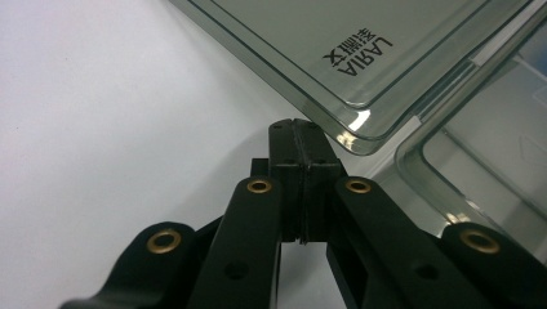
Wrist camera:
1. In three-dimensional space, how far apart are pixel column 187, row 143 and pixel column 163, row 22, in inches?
2.5 in
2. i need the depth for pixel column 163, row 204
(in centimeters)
10.3 cm
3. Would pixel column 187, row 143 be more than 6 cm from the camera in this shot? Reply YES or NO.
YES
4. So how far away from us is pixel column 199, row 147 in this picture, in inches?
4.4 in
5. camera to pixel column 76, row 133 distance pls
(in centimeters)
11.0 cm
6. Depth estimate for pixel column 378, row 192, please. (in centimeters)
7.5 cm
